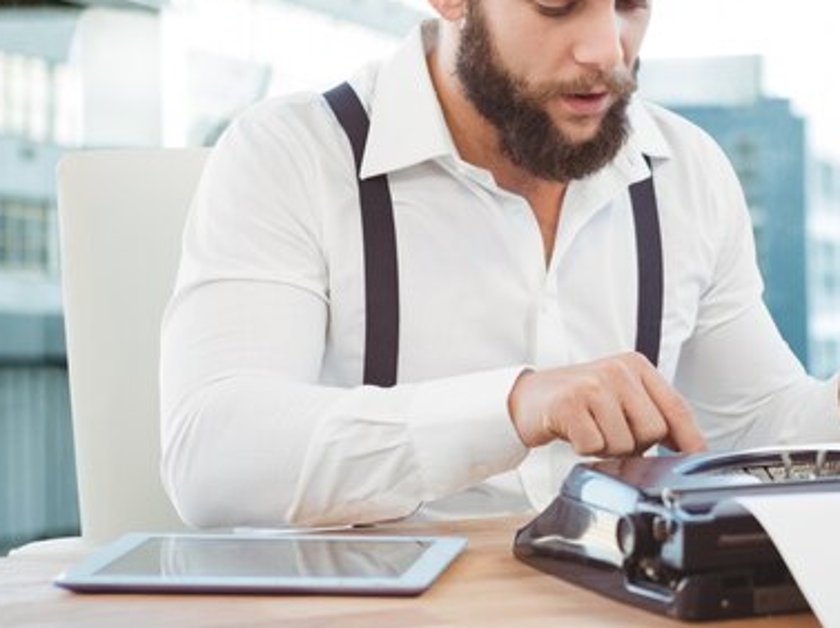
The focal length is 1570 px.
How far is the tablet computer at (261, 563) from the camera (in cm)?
97.6
